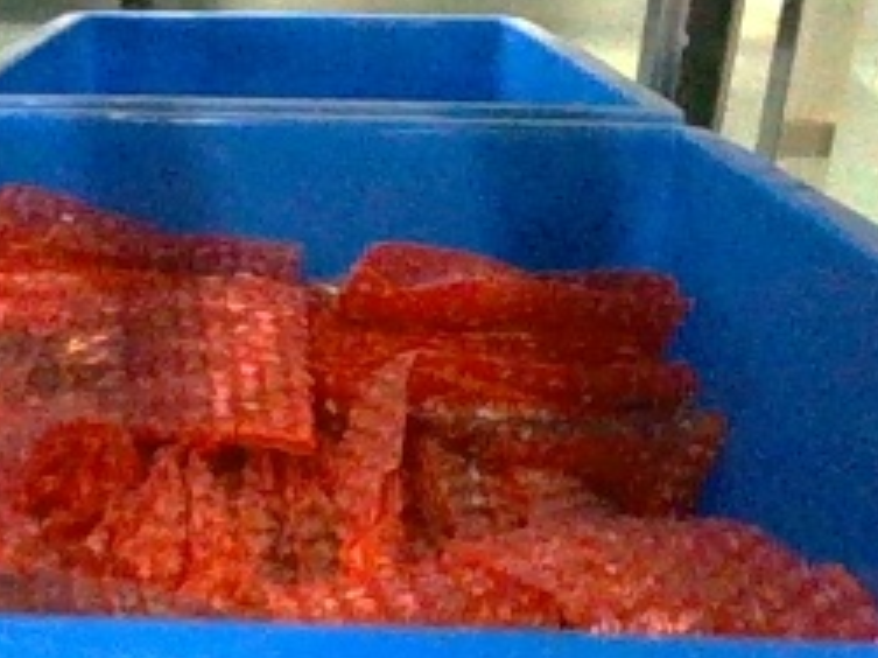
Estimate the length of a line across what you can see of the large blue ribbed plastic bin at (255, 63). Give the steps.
True size: about 34.9 cm
Edges: (2, 58), (614, 71)
Apparent size = sqrt((614 - 2)^2 + (71 - 58)^2) = 612 px
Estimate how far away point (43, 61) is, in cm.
86.8
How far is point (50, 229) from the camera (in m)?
0.590
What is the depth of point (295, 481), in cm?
46.0
